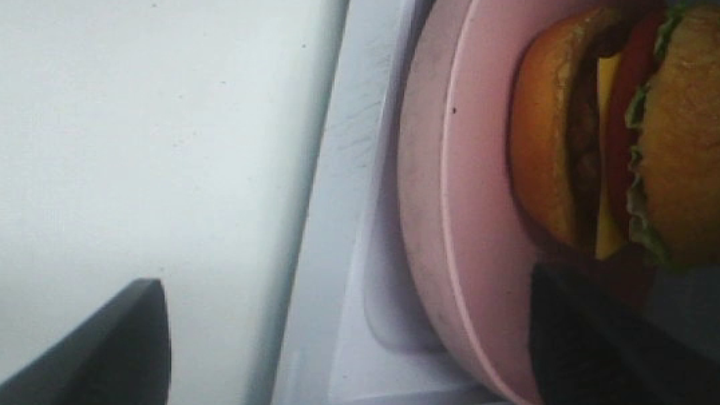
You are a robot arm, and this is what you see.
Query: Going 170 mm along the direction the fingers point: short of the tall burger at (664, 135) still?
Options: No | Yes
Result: No
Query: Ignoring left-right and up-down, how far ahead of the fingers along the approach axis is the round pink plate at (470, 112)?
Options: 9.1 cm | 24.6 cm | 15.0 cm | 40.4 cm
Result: 15.0 cm
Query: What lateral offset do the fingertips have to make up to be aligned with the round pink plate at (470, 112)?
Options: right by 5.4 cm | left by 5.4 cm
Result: right by 5.4 cm
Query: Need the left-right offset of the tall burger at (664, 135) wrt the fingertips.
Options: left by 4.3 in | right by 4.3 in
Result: right by 4.3 in
